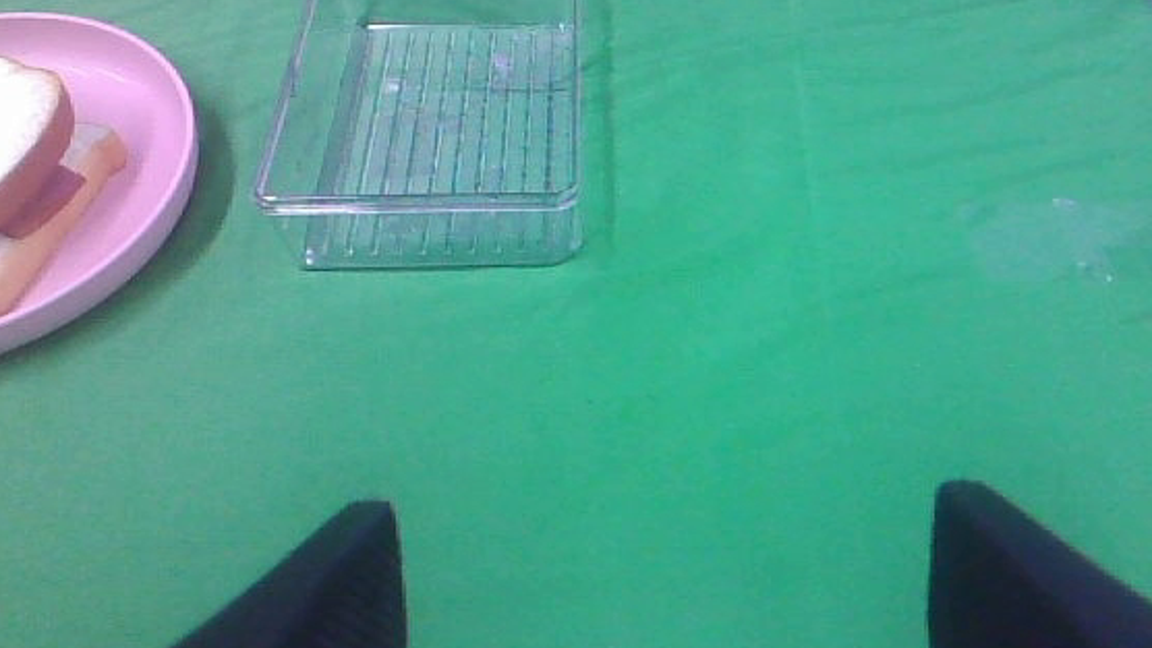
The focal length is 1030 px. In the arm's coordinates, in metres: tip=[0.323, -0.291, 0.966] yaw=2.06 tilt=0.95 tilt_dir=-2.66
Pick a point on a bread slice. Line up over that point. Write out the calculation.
Bread slice: pixel (30, 102)
Going straight down, the gripper lands: below the image
Gap right in the image ≈ -0.251 m
Gap up in the image ≈ 0.272 m
Image right, in the arm's axes = (cos(yaw), sin(yaw)) = (cos(2.06), sin(2.06)) = (-0.470, 0.883)
Image up, in the arm's axes = (-sin(yaw), cos(yaw)) = (-0.883, -0.470)
Move = gap right * image right + gap up * image up = -0.251 * (-0.470, 0.883) + 0.272 * (-0.883, -0.470) = (-0.122, -0.349) m
New position = tip + move = (0.323, -0.291) + (-0.122, -0.349) = (0.201, -0.640) m
Length of the move = sqrt((-0.122)^2 + (-0.349)^2) = 0.370 m
Lined up to begin with (within 0.02 m)? 0.370 >= 0.02, so no
